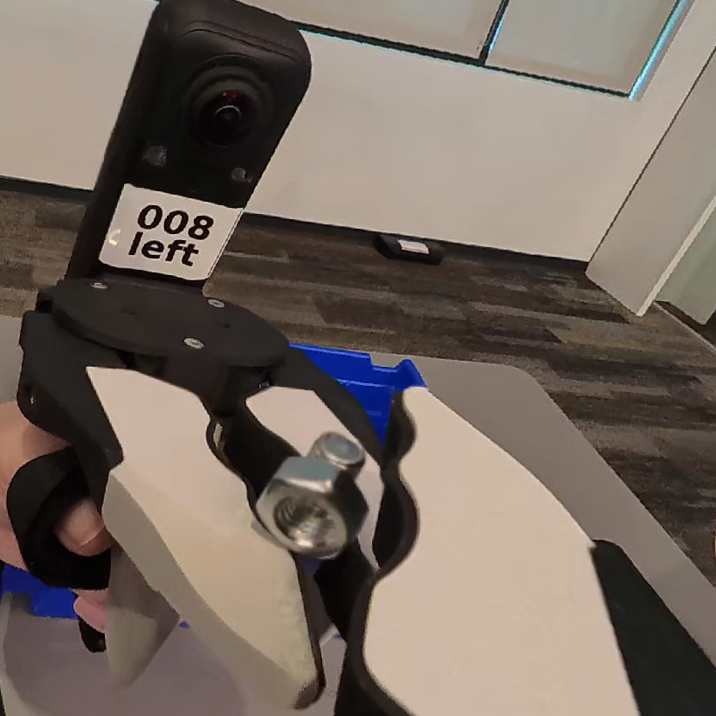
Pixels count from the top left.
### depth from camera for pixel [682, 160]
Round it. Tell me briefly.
The camera is 11 ft from pixel [682, 160].

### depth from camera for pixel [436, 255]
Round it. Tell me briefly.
The camera is 11 ft from pixel [436, 255].

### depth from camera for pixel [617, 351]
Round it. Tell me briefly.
The camera is 10 ft from pixel [617, 351].

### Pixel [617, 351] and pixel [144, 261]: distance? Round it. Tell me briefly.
Somewhere around 10 ft.

